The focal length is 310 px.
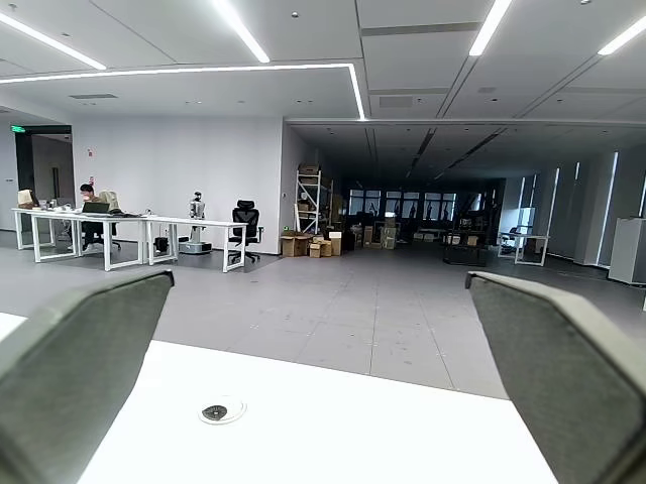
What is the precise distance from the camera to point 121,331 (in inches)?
2.88

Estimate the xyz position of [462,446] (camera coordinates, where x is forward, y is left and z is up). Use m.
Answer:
(0.340, -0.156, -0.208)

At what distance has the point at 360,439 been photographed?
13.55 inches

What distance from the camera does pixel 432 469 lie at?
1.010ft

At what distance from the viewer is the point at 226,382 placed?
435 mm

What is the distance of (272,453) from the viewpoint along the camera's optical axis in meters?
0.32

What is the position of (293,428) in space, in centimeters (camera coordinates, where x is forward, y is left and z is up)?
(35.5, 3.3, -19.6)

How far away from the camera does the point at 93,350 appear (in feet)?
0.21

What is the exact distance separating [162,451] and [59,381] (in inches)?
12.92

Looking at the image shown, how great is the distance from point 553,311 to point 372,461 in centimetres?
31.8

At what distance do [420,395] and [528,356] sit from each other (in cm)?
40.4

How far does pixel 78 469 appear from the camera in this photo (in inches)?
2.43

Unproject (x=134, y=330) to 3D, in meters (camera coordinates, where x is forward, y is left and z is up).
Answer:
(0.078, 0.048, -0.018)

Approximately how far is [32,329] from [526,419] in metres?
0.11

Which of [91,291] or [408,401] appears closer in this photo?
[91,291]

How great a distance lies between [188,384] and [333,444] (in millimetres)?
219

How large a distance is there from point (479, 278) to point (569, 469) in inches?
1.89

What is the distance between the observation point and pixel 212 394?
1.335 ft

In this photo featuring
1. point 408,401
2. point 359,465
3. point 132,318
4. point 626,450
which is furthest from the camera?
point 408,401

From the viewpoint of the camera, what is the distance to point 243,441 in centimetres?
33.2

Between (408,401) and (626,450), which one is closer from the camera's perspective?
(626,450)

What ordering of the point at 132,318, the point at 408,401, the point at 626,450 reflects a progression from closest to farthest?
the point at 626,450, the point at 132,318, the point at 408,401

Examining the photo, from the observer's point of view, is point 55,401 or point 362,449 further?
point 362,449
